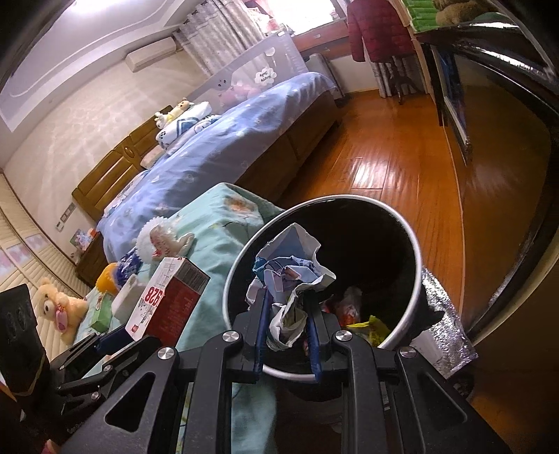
farther from viewpoint pixel (355, 204) vs pixel (116, 241): pixel (116, 241)
pixel (342, 286) distance from viewpoint: 319 millimetres
deeper object, pixel (184, 254) vs pixel (449, 183): pixel (449, 183)
more distant: pixel (110, 285) or pixel (167, 100): pixel (167, 100)
distance between pixel (110, 285) and pixel (116, 241): 280 millimetres
Euclidean pixel (449, 183)–pixel (167, 100): 3218 millimetres
